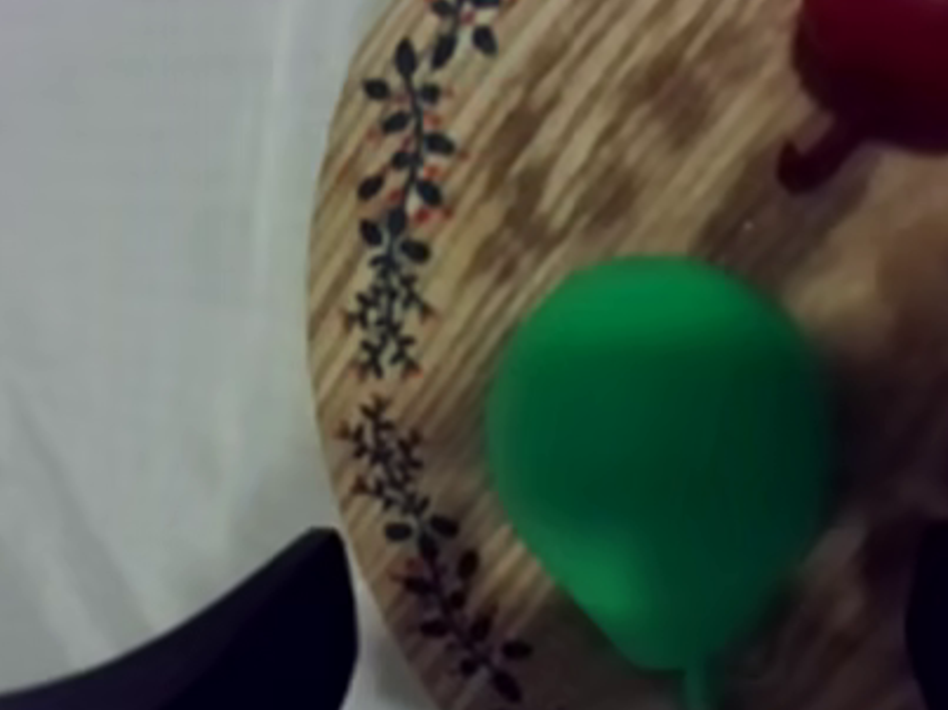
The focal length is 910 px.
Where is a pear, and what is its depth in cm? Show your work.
Location: (657, 457)
Edge pixels: (532, 312), (792, 571)
Span in pixels = √((792 - 532)² + (571 - 312)²) = 367 px
Physical span ≈ 6.8 cm
Depth = focal length × physical span / span in pixels = 910 × 6.8 / 367 = 16.9 cm
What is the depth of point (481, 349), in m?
0.215
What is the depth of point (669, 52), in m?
0.199
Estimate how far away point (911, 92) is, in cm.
15.4
